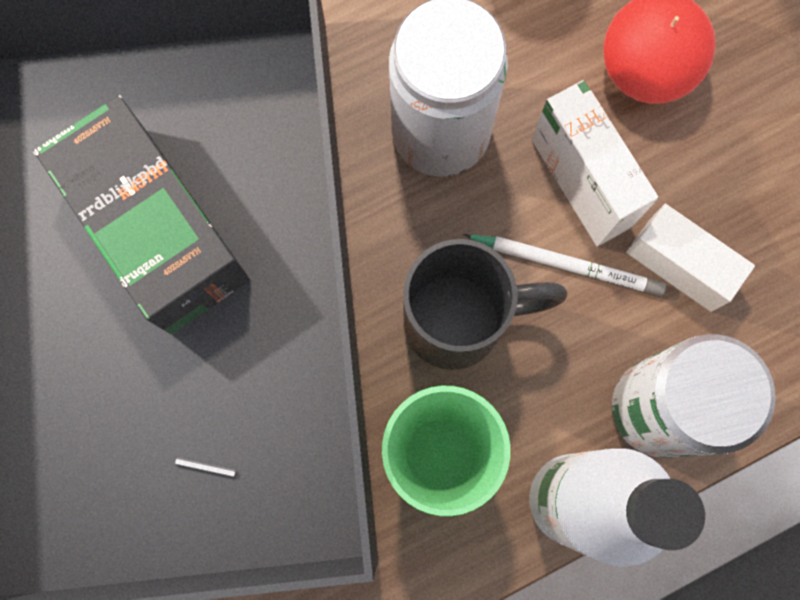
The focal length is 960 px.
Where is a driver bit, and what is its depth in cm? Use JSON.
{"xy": [205, 467], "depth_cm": 63.1}
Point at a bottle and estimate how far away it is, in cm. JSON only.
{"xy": [615, 506], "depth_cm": 44.4}
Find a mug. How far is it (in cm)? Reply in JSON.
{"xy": [466, 302], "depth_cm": 65.4}
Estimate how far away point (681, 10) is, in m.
0.625
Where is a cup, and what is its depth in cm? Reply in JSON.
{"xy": [446, 450], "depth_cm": 63.6}
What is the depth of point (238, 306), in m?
0.655
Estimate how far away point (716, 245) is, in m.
0.622
